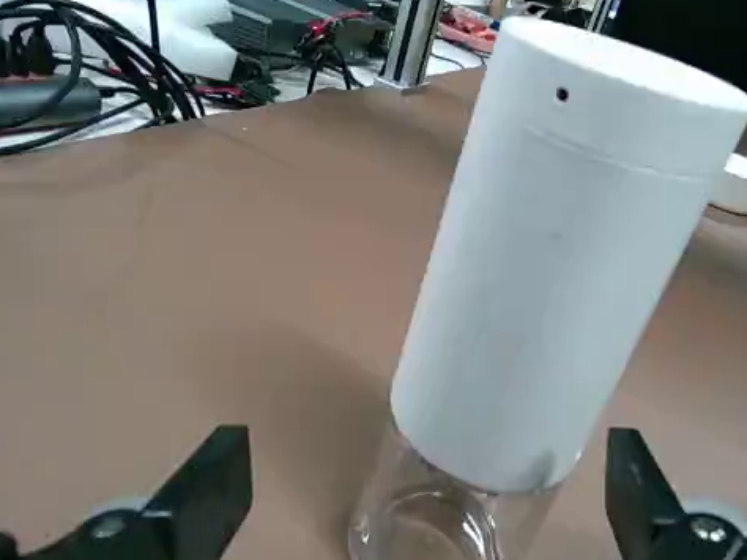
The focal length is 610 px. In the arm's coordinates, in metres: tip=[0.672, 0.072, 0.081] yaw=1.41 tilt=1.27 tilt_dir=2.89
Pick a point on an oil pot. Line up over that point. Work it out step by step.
Oil pot: pixel (564, 245)
Spot straight below the gripper: (432, 435)
Offset right in the image ≈ 0.015 m
Offset up in the image ≈ -0.002 m
Image right, in the arm's axes = (cos(yaw), sin(yaw)) = (cos(1.41), sin(1.41)) = (0.160, 0.987)
Image up, in the arm's axes = (-sin(yaw), cos(yaw)) = (-0.987, 0.160)
Move = offset right × image right + offset up × image up = 0.015 × (0.160, 0.987) + (-0.002) × (-0.987, 0.160) = (0.004, 0.014) m
New position = tip + move = (0.672, 0.072) + (0.004, 0.014) = (0.676, 0.086) m
Distance to move = √(0.004² + 0.014²) = 0.015 m
Lined up before the move (within 0.02 m)? 0.015 < 0.02, so yes
